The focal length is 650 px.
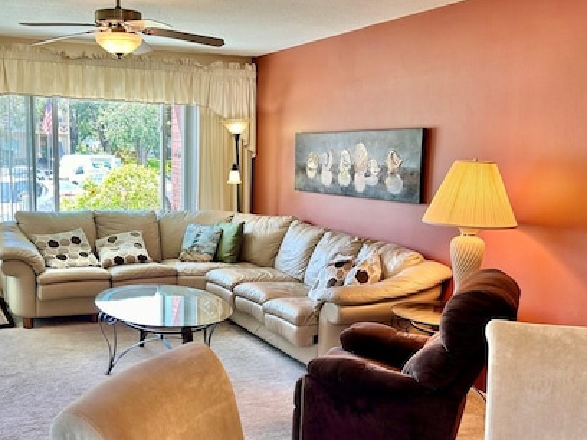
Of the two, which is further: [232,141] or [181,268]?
[232,141]

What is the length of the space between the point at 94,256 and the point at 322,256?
76.9 inches

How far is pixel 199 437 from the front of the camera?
1.37 meters

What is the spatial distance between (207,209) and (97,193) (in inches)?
43.7

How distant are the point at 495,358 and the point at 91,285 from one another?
3.80 meters

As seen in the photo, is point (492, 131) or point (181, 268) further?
point (181, 268)

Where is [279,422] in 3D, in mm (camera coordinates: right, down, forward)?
(-74, 1089, 3422)

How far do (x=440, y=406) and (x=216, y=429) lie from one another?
60.2 inches

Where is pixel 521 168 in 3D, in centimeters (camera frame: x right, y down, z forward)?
(128, -28, 376)

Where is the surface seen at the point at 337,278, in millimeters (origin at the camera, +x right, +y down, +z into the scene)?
(295, 400, 4415)

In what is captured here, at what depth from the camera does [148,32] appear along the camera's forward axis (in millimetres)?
3725

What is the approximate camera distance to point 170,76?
6205 millimetres

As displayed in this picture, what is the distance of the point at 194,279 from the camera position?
17.7 feet

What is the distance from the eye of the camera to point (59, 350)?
444 centimetres

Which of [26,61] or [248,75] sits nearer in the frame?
[26,61]

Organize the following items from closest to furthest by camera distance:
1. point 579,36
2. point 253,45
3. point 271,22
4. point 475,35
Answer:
point 579,36 → point 475,35 → point 271,22 → point 253,45

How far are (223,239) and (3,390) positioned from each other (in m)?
2.55

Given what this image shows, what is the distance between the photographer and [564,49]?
3.52 metres

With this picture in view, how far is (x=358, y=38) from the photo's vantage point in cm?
512

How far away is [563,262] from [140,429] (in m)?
2.86

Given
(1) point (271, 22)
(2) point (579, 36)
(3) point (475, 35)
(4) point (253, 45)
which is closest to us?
(2) point (579, 36)

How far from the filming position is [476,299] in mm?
2505

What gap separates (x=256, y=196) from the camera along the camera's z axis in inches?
266
